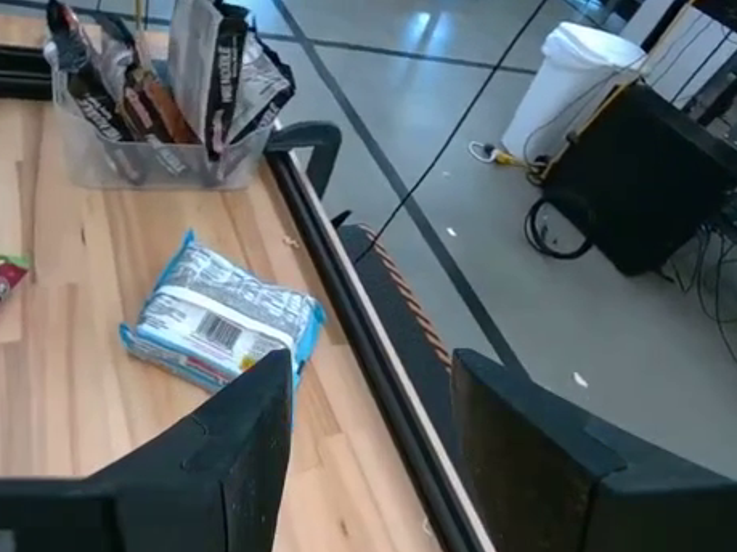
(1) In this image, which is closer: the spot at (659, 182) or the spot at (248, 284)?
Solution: spot at (248, 284)
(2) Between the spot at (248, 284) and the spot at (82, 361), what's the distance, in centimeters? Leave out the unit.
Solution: 13.4
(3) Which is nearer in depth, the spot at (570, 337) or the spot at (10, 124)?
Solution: spot at (10, 124)
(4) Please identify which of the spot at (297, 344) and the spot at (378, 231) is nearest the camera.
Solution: spot at (297, 344)
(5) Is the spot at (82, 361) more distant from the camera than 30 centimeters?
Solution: Yes
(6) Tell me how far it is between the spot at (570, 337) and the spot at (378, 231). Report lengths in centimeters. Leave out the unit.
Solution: 77.4
